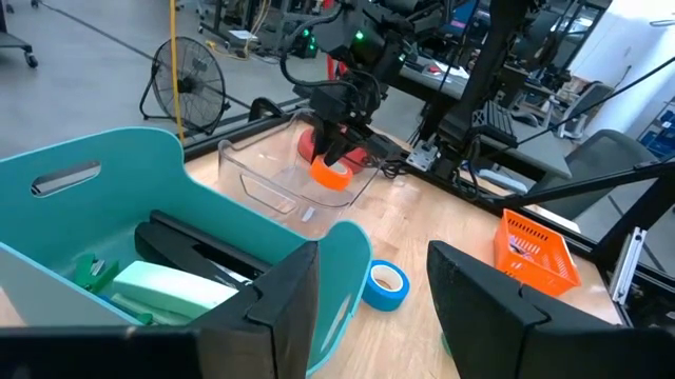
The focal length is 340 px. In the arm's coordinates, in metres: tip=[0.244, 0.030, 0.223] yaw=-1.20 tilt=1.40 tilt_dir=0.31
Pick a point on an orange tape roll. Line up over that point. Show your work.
Orange tape roll: at (331, 173)
Spot straight below the gripper: below the picture
Gap right in the picture ≈ 0.028 m
Gap up in the picture ≈ 0.361 m
Picture right, in the arm's axes = (cos(yaw), sin(yaw)) = (cos(-1.20), sin(-1.20)) = (0.362, -0.932)
Picture up, in the arm's axes = (-sin(yaw), cos(yaw)) = (0.932, 0.362)
Move = gap right * picture right + gap up * picture up = 0.028 * (0.362, -0.932) + 0.361 * (0.932, 0.362) = (0.347, 0.105) m
New position = tip + move = (0.244, 0.030) + (0.347, 0.105) = (0.591, 0.135) m
Length of the move = sqrt(0.347^2 + 0.105^2) = 0.363 m
Lined up to begin with (within 0.02 m)? 0.363 >= 0.02, so no
